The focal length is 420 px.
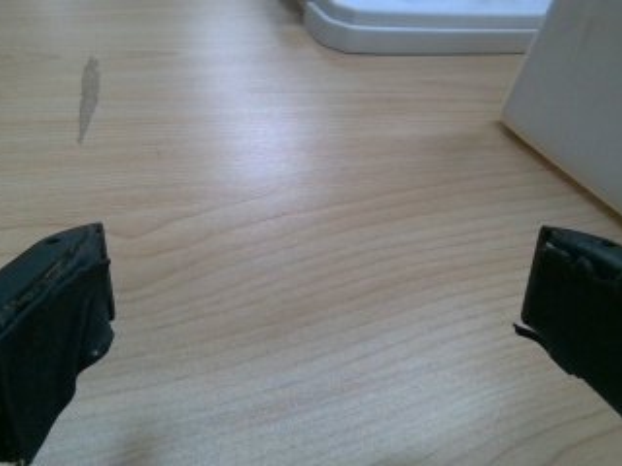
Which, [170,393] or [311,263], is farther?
[311,263]

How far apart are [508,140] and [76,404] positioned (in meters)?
0.246

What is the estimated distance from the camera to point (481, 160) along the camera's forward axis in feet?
0.753

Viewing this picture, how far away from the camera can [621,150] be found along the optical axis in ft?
0.650

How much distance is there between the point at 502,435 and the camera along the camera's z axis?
0.409 ft

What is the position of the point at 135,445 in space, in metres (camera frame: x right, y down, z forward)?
(-0.045, 0.055, 0.104)

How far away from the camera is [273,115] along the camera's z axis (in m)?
0.229

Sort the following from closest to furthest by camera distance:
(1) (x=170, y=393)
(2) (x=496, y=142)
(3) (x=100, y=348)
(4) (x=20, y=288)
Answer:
(4) (x=20, y=288) → (3) (x=100, y=348) → (1) (x=170, y=393) → (2) (x=496, y=142)

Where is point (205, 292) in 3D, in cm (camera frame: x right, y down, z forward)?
(-3.6, 2.0, 14.1)

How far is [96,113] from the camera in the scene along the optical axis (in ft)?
0.672

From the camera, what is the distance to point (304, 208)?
0.179 metres

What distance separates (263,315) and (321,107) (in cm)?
14.6

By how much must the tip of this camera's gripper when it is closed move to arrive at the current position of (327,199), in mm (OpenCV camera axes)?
(7, -17, 75)

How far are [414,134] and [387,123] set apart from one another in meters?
0.017

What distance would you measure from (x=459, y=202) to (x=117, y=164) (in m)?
0.156

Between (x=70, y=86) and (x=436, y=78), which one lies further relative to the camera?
(x=436, y=78)

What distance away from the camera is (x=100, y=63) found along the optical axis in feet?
0.793

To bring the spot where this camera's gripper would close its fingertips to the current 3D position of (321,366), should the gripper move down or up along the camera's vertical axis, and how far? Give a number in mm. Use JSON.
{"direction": "down", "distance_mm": 39}

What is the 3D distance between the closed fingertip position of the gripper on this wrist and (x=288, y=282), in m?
0.042

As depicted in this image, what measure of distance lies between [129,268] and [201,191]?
0.049m

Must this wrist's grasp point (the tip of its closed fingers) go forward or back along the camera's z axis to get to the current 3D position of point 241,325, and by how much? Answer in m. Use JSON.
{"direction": "forward", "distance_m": 0.023}

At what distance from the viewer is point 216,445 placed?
0.355 ft

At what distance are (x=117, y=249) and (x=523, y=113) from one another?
0.720 ft

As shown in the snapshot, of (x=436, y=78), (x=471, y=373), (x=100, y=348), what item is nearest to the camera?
(x=100, y=348)

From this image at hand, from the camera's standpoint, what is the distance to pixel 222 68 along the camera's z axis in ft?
0.853

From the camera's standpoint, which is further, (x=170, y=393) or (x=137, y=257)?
(x=137, y=257)

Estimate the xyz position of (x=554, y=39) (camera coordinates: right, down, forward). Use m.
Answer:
(0.118, -0.094, 0.215)
